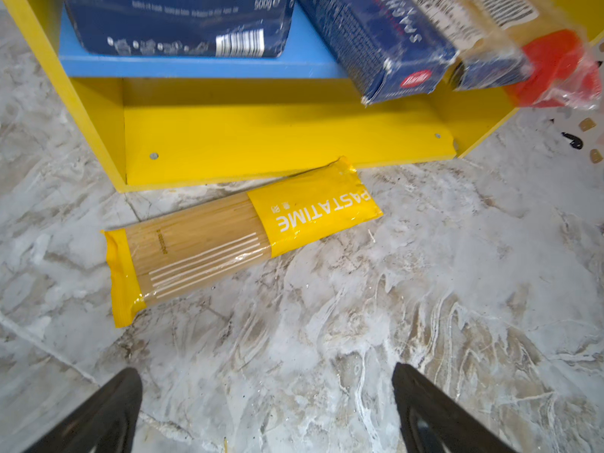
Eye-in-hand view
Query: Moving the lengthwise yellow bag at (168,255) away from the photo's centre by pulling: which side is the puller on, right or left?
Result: left
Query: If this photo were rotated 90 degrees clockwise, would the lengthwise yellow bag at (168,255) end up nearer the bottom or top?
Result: top
